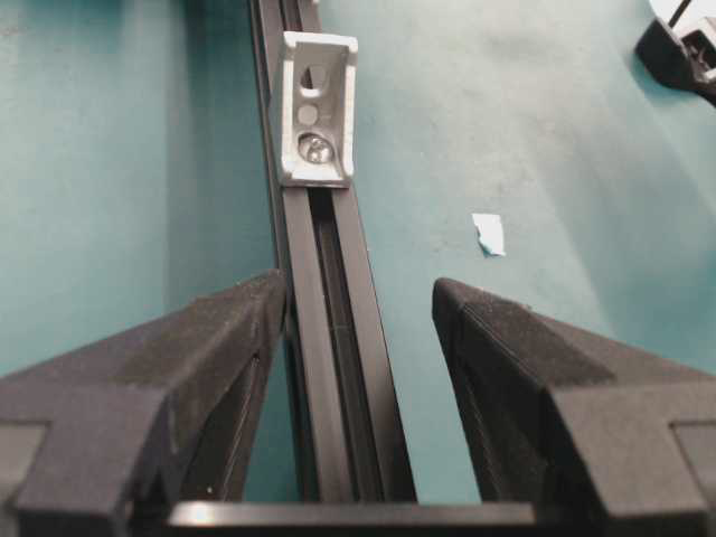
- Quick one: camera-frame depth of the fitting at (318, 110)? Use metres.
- 0.190 metres
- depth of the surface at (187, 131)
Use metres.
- 0.234 metres
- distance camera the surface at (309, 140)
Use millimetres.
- 185 millimetres
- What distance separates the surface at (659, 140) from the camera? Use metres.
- 0.295 metres
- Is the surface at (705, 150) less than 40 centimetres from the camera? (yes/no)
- yes
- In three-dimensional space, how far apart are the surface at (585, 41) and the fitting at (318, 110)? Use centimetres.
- 19.3 centimetres
